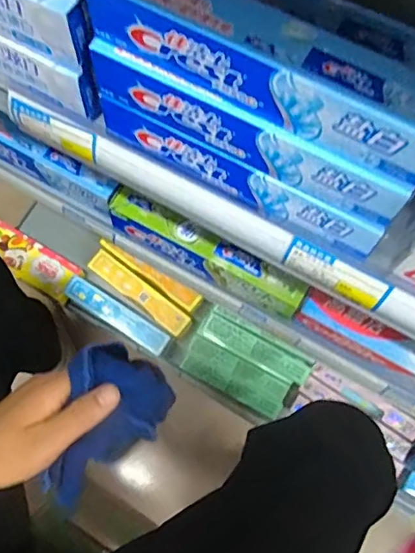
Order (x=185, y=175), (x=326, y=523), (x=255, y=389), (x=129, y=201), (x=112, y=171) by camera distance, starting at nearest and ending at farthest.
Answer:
1. (x=185, y=175)
2. (x=112, y=171)
3. (x=326, y=523)
4. (x=129, y=201)
5. (x=255, y=389)

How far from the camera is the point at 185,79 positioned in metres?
0.294

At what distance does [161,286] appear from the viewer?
0.721 meters

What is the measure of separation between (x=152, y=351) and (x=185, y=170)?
1.275ft

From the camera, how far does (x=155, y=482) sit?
0.869 meters

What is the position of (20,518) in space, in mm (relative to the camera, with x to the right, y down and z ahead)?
(-195, 253, 522)

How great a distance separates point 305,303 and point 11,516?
1.224 ft

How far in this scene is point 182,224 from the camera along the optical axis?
0.523 metres

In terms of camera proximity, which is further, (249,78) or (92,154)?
(92,154)

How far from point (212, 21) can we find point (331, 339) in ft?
1.112

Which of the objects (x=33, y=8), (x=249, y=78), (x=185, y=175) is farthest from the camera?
(x=185, y=175)

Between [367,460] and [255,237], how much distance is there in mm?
256

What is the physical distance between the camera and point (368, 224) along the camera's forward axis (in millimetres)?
313

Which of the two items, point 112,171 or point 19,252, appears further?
point 19,252

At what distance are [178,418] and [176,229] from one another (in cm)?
46.7

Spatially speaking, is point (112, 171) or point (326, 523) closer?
point (112, 171)

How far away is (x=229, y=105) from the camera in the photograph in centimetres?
29.0

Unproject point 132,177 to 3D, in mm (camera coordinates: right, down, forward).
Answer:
(-57, -75, 397)

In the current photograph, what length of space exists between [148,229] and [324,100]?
30.1cm

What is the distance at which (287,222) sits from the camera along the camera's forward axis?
0.349 m

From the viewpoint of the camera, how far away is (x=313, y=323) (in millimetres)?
511

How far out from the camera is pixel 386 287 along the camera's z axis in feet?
1.135

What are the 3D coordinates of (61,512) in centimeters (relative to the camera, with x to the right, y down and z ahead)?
(-18.4, 29.8, 63.4)
